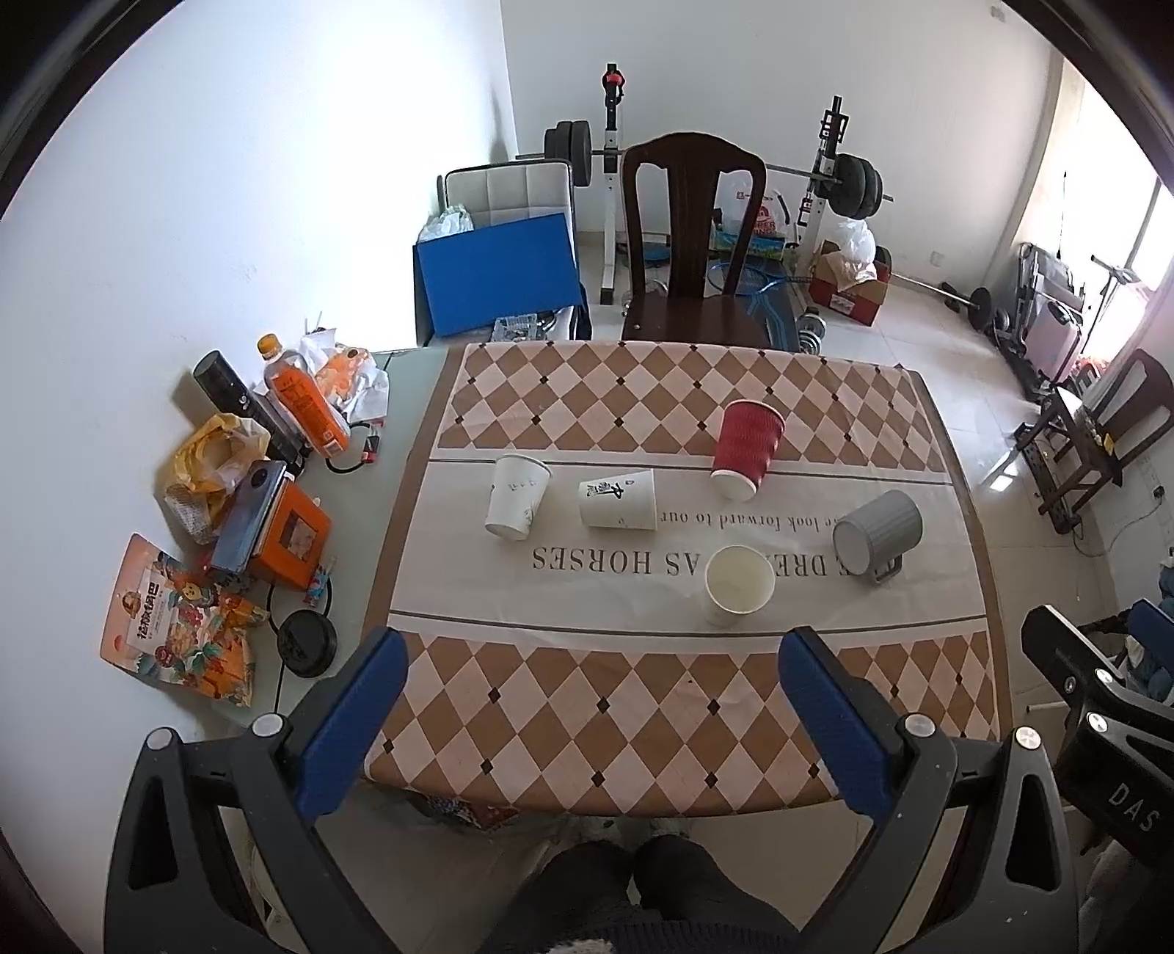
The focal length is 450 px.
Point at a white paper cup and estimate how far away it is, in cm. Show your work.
Location: (738, 584)
Edges: (740, 544), (740, 616)
Size in the image = 616 - 544 = 72 px
Actual size ~ 7.6 cm
Depth = focal length * actual size / size in the image = 450 * 7.6 / 72 = 47.5 cm
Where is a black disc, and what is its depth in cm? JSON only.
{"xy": [309, 643], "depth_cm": 47.2}
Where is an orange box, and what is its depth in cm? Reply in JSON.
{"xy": [290, 536], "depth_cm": 49.2}
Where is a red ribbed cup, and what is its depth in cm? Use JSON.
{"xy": [745, 448], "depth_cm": 54.1}
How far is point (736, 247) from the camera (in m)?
1.202
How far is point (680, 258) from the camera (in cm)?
123.1
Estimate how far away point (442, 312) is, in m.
1.159
